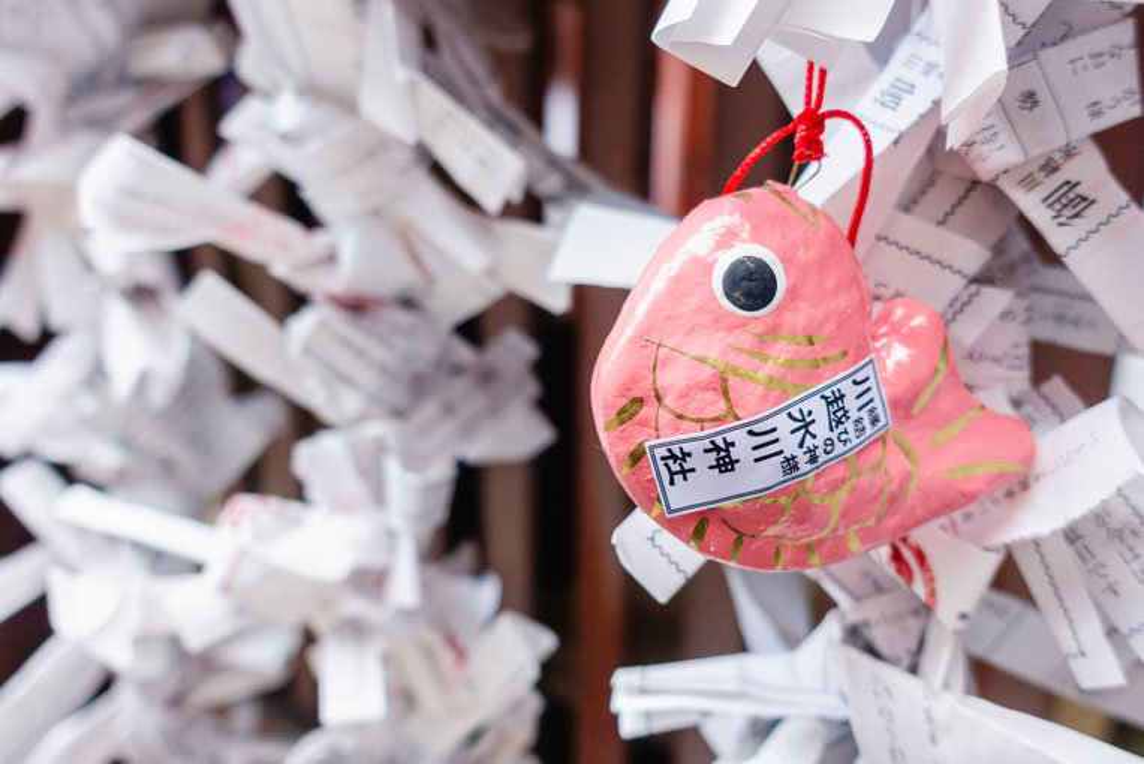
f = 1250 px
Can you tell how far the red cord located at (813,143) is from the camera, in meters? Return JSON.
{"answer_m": 0.229}
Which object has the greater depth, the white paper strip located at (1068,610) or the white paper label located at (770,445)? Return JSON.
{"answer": "white paper strip"}
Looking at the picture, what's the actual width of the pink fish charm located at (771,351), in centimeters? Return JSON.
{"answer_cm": 6.9}
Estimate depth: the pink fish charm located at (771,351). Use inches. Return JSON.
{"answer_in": 8.4}
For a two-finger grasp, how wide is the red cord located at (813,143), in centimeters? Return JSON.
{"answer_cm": 2.7}
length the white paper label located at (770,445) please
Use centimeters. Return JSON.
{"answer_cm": 4.2}
